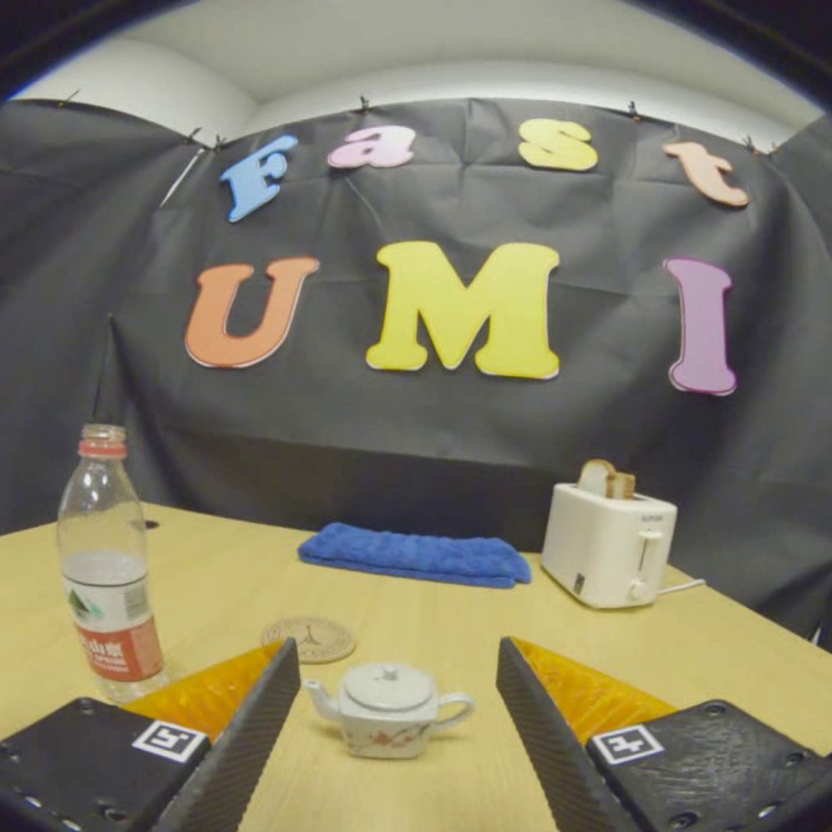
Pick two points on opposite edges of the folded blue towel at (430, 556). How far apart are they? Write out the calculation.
Real size ~ 36.8 cm
Edge pixels: (302, 543), (529, 567)
Size in pixels = sqrt((529 - 302)**2 + (567 - 543)**2) = 228 px
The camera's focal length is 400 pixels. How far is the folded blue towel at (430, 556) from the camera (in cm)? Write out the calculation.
Depth = focal length * real size / size in pixels = 400 * 36.8 / 228 = 64.6 cm
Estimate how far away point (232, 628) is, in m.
0.357
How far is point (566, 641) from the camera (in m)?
0.392
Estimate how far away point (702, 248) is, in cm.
55.9
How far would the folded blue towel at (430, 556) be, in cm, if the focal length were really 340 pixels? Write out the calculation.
Depth = focal length * real size / size in pixels = 340 * 36.8 / 228 = 54.9 cm
